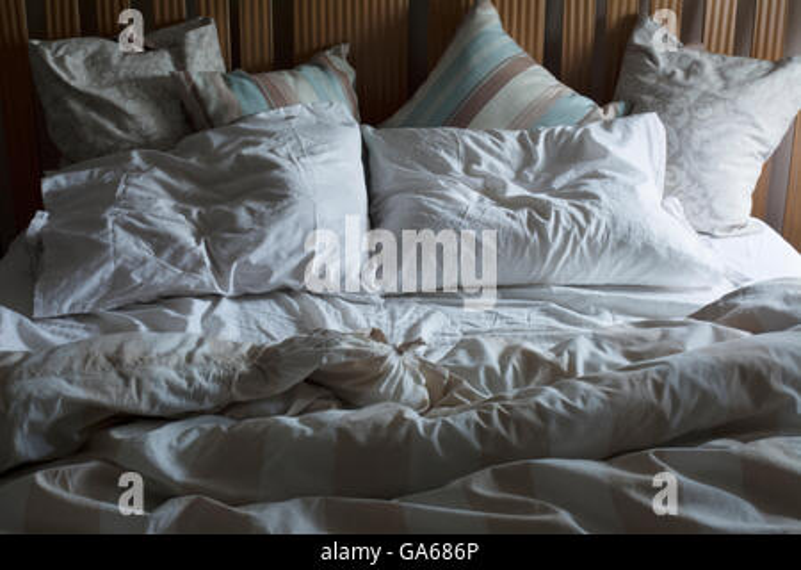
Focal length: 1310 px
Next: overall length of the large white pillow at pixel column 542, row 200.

2.4 feet

